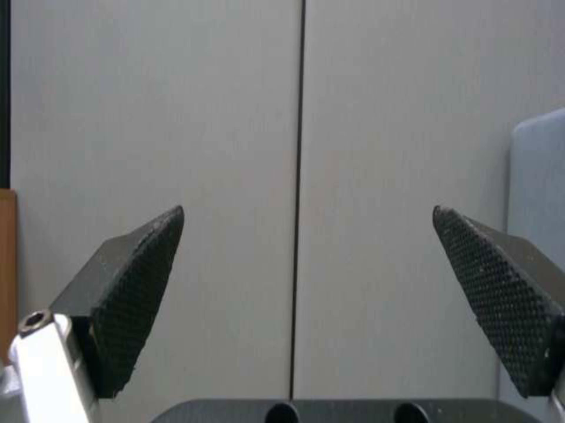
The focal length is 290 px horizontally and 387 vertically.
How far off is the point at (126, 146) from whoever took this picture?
18.4 inches
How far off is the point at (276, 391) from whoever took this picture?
20.4 inches
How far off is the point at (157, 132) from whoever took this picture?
18.3 inches
